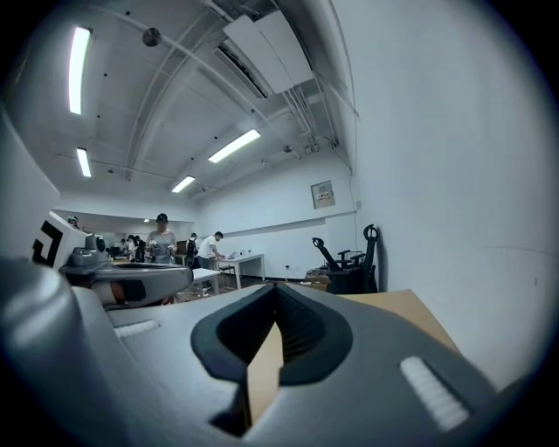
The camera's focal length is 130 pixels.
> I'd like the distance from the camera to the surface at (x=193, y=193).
472.8 centimeters
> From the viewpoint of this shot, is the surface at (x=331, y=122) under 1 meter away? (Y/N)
N
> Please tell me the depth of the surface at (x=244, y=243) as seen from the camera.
387.5 centimeters
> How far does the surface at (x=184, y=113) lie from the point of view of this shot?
175.4 centimeters
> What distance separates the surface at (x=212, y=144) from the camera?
271.4 centimeters
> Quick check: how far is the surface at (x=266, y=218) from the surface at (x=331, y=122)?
259.7 centimeters
